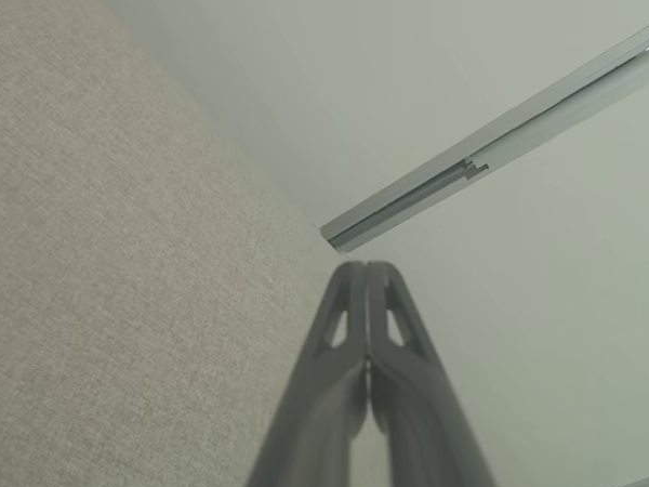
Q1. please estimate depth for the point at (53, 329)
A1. 20.0 cm.

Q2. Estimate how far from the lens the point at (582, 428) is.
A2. 108.0 cm.

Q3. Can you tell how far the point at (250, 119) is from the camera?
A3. 71.6 cm.

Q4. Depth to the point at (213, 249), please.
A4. 30.1 cm.

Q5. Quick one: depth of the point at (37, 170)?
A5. 23.0 cm.

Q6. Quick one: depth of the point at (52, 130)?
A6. 24.9 cm.

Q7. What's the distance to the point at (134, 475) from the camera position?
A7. 19.9 cm.

